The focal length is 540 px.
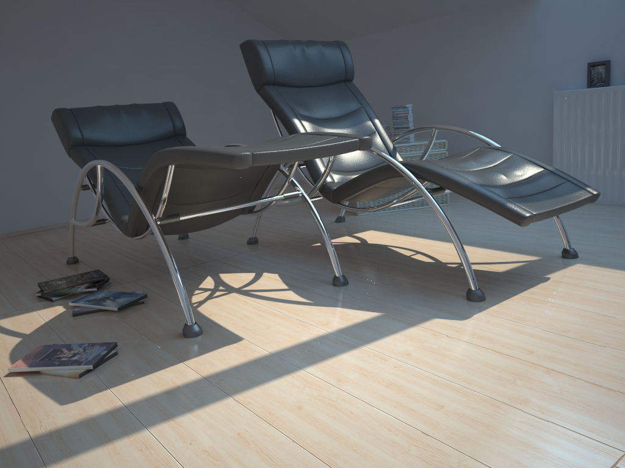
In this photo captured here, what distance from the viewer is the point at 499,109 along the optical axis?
439cm

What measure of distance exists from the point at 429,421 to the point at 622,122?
305 centimetres

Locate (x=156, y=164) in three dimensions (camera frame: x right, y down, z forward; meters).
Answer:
(-0.61, -0.27, 2.12)

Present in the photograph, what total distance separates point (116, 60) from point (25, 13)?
2.57 ft

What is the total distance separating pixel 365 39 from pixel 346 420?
4.68 metres

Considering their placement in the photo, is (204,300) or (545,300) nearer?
(545,300)

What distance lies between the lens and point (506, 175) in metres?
2.44

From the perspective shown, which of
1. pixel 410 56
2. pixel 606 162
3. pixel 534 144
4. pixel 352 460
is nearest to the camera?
pixel 352 460

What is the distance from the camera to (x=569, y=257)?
262 centimetres

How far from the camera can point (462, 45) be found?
454 cm

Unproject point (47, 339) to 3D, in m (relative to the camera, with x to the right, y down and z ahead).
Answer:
(-1.07, 0.42, 2.18)

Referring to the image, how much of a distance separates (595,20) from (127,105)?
3.16 meters

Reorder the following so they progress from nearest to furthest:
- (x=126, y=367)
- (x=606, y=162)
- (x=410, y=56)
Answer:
1. (x=126, y=367)
2. (x=606, y=162)
3. (x=410, y=56)

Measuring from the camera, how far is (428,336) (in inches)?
74.6

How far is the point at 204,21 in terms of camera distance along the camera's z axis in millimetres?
5413

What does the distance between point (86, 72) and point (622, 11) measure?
166 inches

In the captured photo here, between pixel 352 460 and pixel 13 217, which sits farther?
pixel 13 217

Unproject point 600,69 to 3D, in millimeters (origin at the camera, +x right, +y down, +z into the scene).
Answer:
(1963, -1124, 3685)

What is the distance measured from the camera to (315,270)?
2802 millimetres

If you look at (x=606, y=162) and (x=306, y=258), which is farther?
(x=606, y=162)

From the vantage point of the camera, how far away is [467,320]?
2002 millimetres

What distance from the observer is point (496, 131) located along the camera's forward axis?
4.45 metres

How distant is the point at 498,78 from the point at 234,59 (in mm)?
2728
